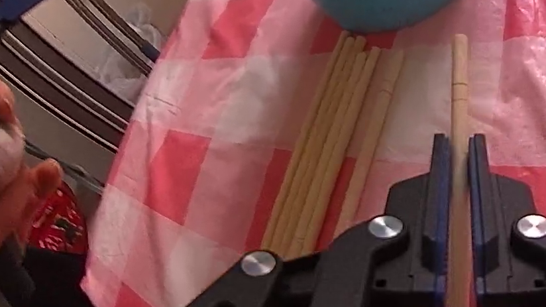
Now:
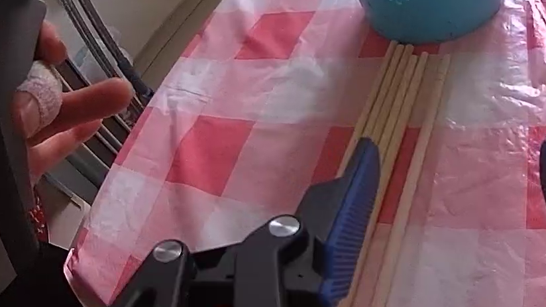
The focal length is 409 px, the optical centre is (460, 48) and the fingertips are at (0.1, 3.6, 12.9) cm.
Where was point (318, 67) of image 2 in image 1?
[270, 68]
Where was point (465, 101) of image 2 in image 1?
[413, 122]
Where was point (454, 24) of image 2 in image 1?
[404, 10]
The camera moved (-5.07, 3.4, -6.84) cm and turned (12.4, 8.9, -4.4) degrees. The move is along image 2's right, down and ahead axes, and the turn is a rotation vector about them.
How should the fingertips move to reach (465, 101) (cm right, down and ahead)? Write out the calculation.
Match in image 1: (413, 122)
Lens distortion: small
With the camera's turn undone = (413, 122) rotated by (-12.4, -8.9, 4.4) degrees = (331, 216)
Parallax in x = 331 - 465 = -134 px
Pixels from centre = 331 - 460 = -129 px
Depth = (focal length * move right - pixels from centre * move ahead) / parallax = (409 * (-5.07) - (-129) * (-6.84)) / (-134) = (-2073.63 - 882.36) / (-134) = -2955.99 / (-134) = 22.1 cm
Right of the camera = (x - centre x) * depth / focal length = (465 - 460) * 22.1 / 409 = 0.3 cm
Down from the camera = (y - centre y) * depth / focal length = (101 - 48) * 22.1 / 409 = 2.9 cm
Offset = (right, down, depth) - fingertips = (0.3, 2.9, 22.1) - (0.1, 3.6, 12.9) = (0.2, -0.7, 9.2) cm
Would the fingertips close on that exact spot? no
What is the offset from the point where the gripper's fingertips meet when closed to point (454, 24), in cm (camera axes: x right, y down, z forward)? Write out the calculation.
Match in image 1: (404, 10)
Lens distortion: small
With the camera's turn undone = (404, 10) rotated by (-12.4, -8.9, 4.4) degrees = (337, 92)
Parallax in x = 337 - 454 = -117 px
Pixels from centre = 337 - 460 = -123 px
Depth = (focal length * move right - pixels from centre * move ahead) / parallax = (409 * (-5.07) - (-123) * (-6.84)) / (-117) = (-2073.63 - 841.32) / (-117) = -2914.95 / (-117) = 24.9 cm
Right of the camera = (x - centre x) * depth / focal length = (454 - 460) * 24.9 / 409 = -0.4 cm
Down from the camera = (y - centre y) * depth / focal length = (24 - 48) * 24.9 / 409 = -1.5 cm
Offset = (right, down, depth) - fingertips = (-0.4, -1.5, 24.9) - (0.1, 3.6, 12.9) = (-0.5, -5.1, 12.0) cm
Would the fingertips close on that exact spot? no
